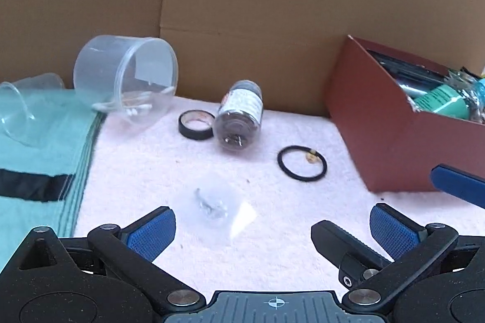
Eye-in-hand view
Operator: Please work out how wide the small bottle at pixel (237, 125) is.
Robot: approximately 4.2 centimeters
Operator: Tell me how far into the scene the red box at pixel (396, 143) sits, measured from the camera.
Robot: approximately 27.3 centimeters
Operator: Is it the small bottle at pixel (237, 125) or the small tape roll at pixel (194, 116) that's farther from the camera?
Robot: the small tape roll
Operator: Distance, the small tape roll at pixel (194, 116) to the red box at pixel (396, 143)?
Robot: approximately 21.1 centimeters
